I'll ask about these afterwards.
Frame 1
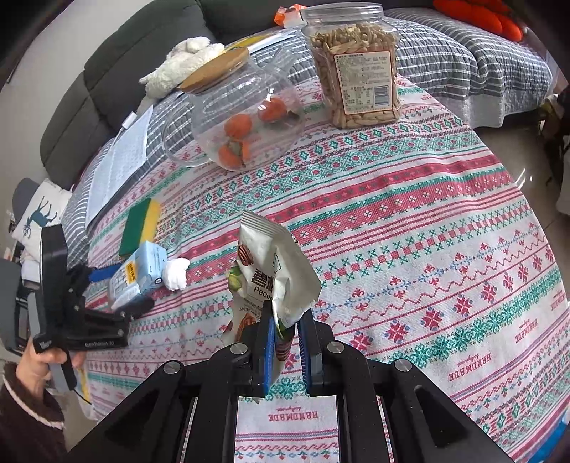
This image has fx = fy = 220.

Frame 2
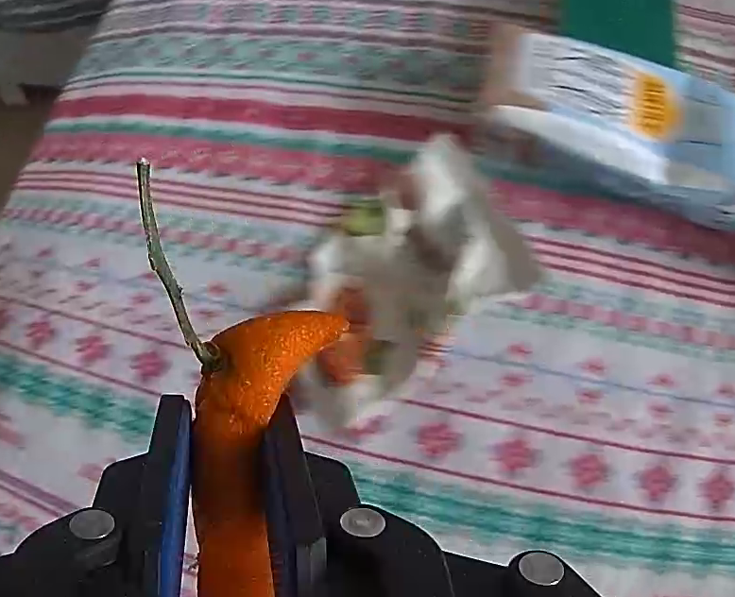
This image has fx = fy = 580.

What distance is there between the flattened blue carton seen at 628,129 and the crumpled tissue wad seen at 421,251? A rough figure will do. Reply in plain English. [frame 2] approx 4 inches
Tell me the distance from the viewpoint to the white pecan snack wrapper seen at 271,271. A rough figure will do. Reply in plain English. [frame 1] The white pecan snack wrapper seen at 271,271 sits about 4 inches away.
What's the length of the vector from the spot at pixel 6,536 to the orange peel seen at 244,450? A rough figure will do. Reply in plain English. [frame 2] Straight line: 7 inches.
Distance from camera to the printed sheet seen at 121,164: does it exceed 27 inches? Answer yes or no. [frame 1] no
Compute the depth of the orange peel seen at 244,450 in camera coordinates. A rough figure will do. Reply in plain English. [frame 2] I'd say 4 inches.
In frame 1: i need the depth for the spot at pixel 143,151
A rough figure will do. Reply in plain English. Roughly 13 inches from the viewpoint.
